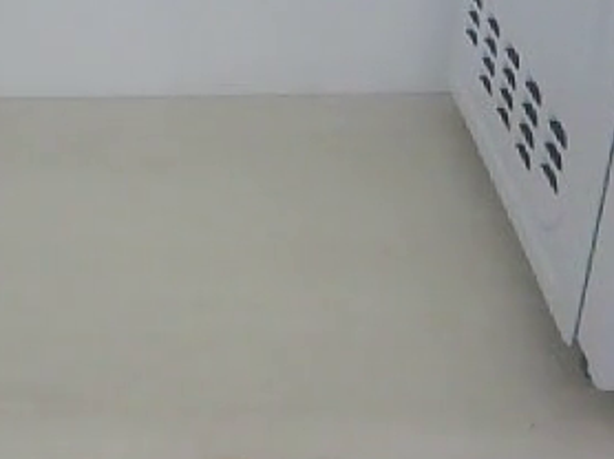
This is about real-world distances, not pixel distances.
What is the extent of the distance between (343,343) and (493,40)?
0.584ft

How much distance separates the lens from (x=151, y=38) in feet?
2.11

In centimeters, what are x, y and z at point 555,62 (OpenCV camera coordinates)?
(9.7, -6.5, 43.4)

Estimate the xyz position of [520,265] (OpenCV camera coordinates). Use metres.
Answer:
(0.098, 0.017, 0.505)

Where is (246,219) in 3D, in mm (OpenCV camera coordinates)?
(-30, -5, 540)

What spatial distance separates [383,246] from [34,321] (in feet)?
0.55

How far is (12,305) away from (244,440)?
13.7cm

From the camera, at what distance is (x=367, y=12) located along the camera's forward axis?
2.102 ft

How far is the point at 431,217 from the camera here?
1.778 ft

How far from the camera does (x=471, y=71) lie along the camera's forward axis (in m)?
0.58

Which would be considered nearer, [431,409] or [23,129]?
[431,409]

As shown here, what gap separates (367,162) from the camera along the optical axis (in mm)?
593

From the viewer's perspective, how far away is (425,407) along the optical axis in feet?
1.36

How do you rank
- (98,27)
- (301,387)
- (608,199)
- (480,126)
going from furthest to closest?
(98,27) > (480,126) > (301,387) > (608,199)

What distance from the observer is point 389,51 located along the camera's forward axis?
65.5 cm

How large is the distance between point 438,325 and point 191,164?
0.625ft

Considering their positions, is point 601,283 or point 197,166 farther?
point 197,166

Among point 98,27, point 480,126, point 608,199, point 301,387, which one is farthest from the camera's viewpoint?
point 98,27

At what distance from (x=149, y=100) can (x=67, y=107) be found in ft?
0.16

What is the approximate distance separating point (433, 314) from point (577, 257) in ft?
0.27

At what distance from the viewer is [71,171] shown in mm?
582

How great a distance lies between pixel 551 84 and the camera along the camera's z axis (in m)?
0.44

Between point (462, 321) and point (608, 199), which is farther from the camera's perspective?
point (462, 321)
